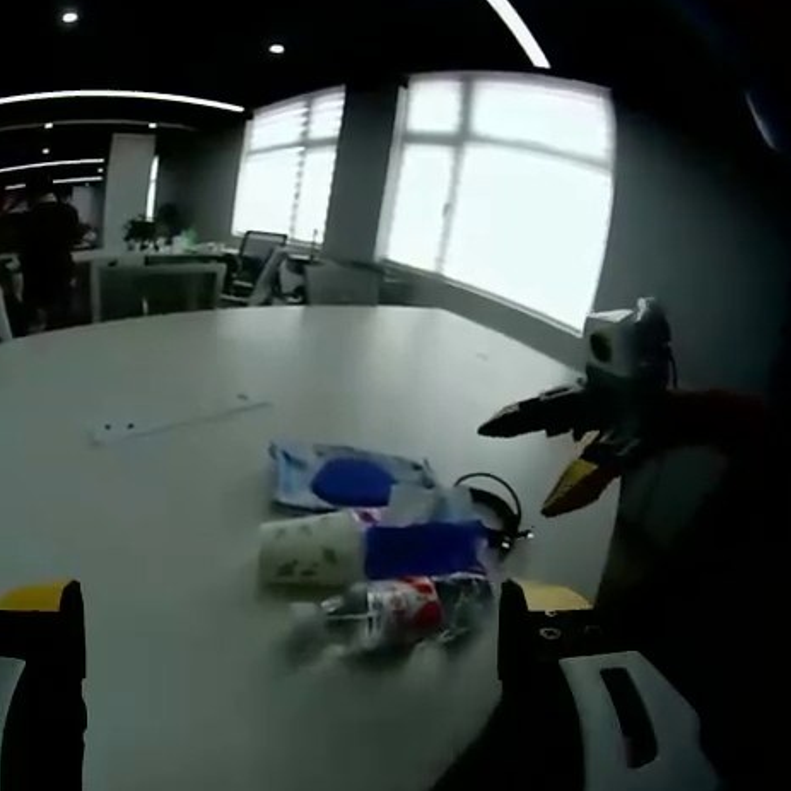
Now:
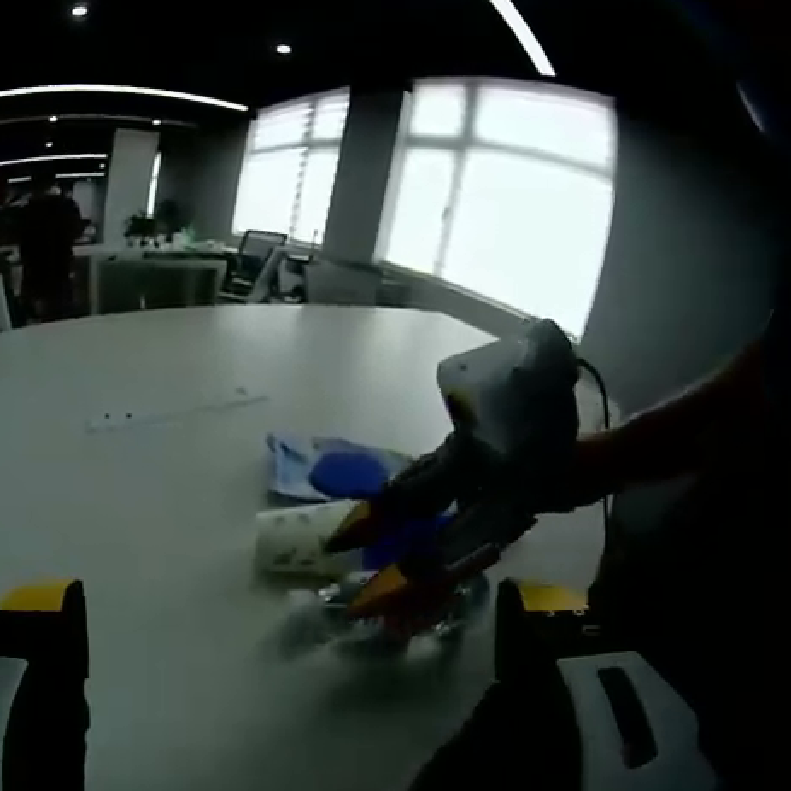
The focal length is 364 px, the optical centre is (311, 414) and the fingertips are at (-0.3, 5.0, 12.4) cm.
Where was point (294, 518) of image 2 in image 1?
[296, 529]
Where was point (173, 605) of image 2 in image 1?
[177, 617]
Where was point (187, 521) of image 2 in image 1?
[190, 533]
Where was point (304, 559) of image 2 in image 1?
[306, 570]
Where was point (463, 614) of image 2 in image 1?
[466, 618]
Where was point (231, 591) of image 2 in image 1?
[235, 603]
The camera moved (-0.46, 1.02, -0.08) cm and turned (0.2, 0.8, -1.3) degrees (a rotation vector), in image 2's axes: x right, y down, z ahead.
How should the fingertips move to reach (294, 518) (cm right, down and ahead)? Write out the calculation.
In image 1: (296, 529)
Lens distortion: small
Corrected for the turn = (296, 529) rotated by (-0.2, -0.8, 1.3) degrees = (288, 530)
Disparity in y = 530 - 518 = 12 px
Pixels from centre = 530 - 414 = 116 px
Depth = (focal length * move down - pixels from centre * move ahead) / disparity = (364 * 1.02 - 116 * (-0.08)) / 12 = (371.28 - (-9.28)) / 12 = 380.56 / 12 = 31.7 cm
Right of the camera ~ -1.5 cm
Down from the camera ~ 9.3 cm
Offset = (right, down, depth) - fingertips = (-1.5, 9.3, 31.7) - (-0.3, 5.0, 12.4) = (-1.2, 4.3, 19.3) cm
If I closed now, would that point be between the fingertips? no
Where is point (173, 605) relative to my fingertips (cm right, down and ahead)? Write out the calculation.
In image 1: (177, 617)
Lens distortion: too large to triangulate
Depth by eye ~ 26.3 cm
Right of the camera ~ -11.7 cm
Down from the camera ~ 16.2 cm
Offset = (right, down, depth) - fingertips = (-11.7, 16.2, 26.3) - (-0.3, 5.0, 12.4) = (-11.4, 11.2, 13.9) cm
If I closed now, would that point be between the fingertips? no
